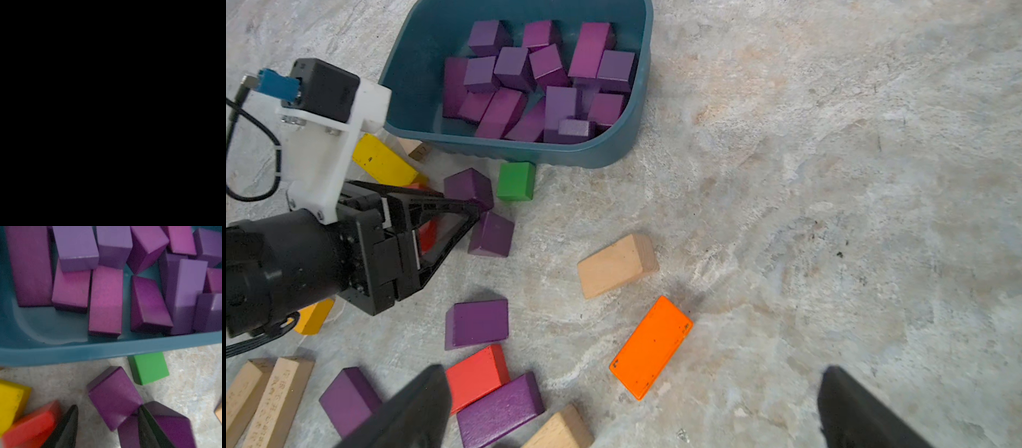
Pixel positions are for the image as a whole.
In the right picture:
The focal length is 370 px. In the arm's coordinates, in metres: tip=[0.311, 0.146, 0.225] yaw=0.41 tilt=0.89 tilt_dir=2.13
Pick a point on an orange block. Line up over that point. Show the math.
Orange block: at (650, 348)
Spot straight below the gripper: (693, 360)
Offset right in the image ≈ -0.029 m
Offset up in the image ≈ 0.008 m
Image right, in the arm's axes = (cos(yaw), sin(yaw)) = (cos(0.41), sin(0.41)) = (0.917, 0.399)
Image up, in the arm's axes = (-sin(yaw), cos(yaw)) = (-0.399, 0.917)
Move = offset right × image right + offset up × image up = -0.029 × (0.917, 0.399) + 0.008 × (-0.399, 0.917) = (-0.030, -0.004) m
Goal = tip + move = (0.311, 0.146) + (-0.030, -0.004) = (0.281, 0.142) m
Distance to move = √((-0.030)² + (-0.004)²) = 0.030 m
Already lined up (within 0.02 m)? 0.030 ≥ 0.02, so no
